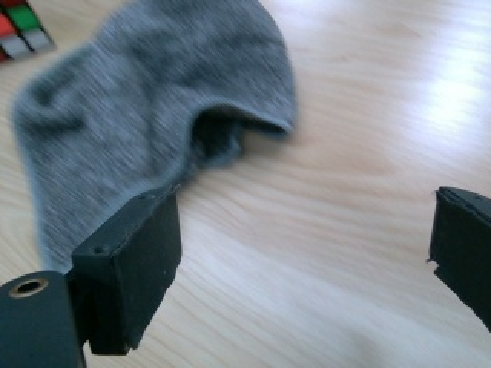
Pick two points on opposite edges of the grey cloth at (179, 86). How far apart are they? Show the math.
Physical size ≈ 17.5 cm
Edge pixels: (30, 178), (275, 27)
Size in the image = √((275 − 30)² + (178 − 27)²) = 288 px
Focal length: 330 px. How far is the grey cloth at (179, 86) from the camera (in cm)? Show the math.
Depth = focal length × physical size / size in the image = 330 × 17.5 / 288 = 20.1 cm
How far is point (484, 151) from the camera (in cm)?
20.2
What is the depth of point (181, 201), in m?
0.186
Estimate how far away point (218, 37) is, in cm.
21.4
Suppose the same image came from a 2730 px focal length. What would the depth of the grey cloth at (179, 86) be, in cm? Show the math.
Depth = focal length × physical size / size in the image = 2730 × 17.5 / 288 = 165.9 cm
